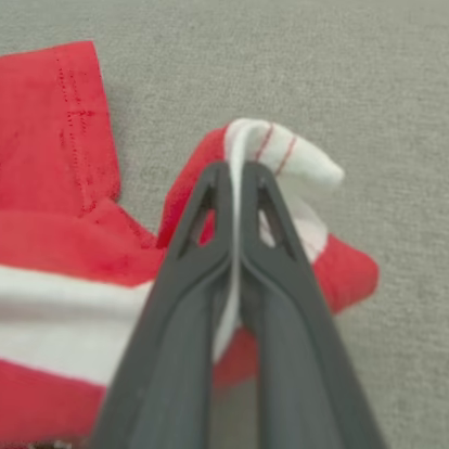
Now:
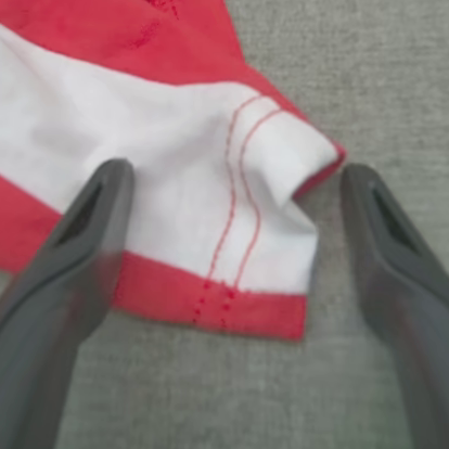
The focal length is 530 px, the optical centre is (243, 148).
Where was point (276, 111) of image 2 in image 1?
moved
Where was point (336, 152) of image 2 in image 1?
moved
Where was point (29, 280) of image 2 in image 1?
on the gripper
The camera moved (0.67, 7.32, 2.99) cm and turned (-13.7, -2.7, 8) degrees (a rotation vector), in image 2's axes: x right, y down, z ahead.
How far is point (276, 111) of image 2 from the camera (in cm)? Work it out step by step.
In image 1: it moved, so can't triangulate
Depth ≈ 9.5 cm
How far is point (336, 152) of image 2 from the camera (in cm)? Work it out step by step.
In image 1: it moved, so can't triangulate
Depth ≈ 9.5 cm
